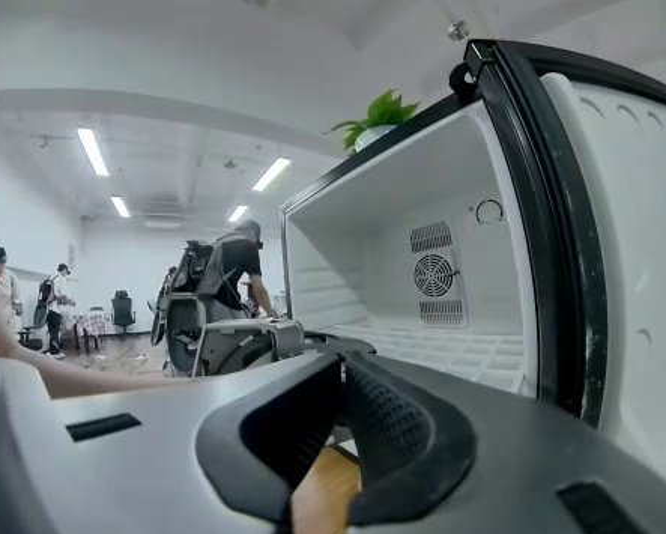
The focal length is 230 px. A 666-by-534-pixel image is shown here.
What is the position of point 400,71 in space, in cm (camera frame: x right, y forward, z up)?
(82.4, 213.4, 239.9)

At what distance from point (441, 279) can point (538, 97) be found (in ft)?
1.086

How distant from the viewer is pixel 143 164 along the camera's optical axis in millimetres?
2777

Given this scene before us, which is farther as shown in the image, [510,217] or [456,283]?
[456,283]

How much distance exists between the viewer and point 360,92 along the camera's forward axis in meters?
1.813

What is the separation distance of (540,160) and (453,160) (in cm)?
14.7

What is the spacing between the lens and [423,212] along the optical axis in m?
0.399

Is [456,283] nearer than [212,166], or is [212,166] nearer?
[456,283]

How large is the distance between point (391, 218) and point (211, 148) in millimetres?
3428

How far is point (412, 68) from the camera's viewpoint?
208.0 cm

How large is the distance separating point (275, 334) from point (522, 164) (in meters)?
0.229

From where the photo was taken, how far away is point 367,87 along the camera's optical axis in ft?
6.203

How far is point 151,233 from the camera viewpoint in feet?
14.456

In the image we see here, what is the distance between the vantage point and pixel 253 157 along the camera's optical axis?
3.153m

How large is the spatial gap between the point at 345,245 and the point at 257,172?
11.994 ft

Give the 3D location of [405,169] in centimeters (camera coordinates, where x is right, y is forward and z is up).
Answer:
(8.6, 24.7, 11.6)

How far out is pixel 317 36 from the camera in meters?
1.525

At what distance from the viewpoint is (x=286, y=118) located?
134.3 cm

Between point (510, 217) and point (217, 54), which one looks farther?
point (217, 54)

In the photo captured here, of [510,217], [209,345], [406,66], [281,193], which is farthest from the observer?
[281,193]

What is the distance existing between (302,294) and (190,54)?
5.468 feet

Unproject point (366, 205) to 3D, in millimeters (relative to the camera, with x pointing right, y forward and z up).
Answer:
(54, 358, 100)

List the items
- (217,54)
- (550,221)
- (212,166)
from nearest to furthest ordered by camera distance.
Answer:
1. (550,221)
2. (217,54)
3. (212,166)
